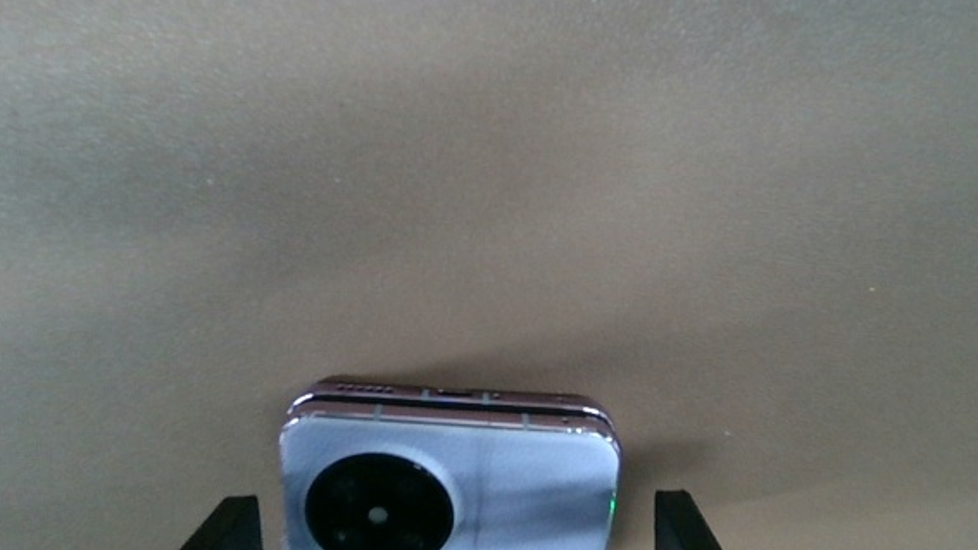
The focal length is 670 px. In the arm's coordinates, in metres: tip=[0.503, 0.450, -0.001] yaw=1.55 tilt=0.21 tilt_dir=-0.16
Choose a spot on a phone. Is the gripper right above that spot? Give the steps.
Phone: pixel (451, 535)
Going straight down, the gripper lands at: (458, 504)
Offset right in the picture ≈ 0.000 m
Offset up in the picture ≈ 0.005 m, after correcting for the viewing angle (in raw pixels, the point is below the landing spot)
Picture right, in the arm's axes = (cos(yaw), sin(yaw)) = (cos(1.55), sin(1.55)) = (0.021, 1.000)
Picture up, in the arm's axes = (-sin(yaw), cos(yaw)) = (-1.000, 0.021)
Move = offset right · picture right + offset up · picture up = 0.000 · (0.021, 1.000) + 0.005 · (-1.000, 0.021) = (-0.005, 0.000) m
Target = tip + move = (0.503, 0.450) + (-0.005, 0.000) = (0.498, 0.450) m
Length of the move = √((-0.005)² + 0.000²) = 0.005 m
Lined up (within 0.02 m)? 0.005 < 0.02, so yes
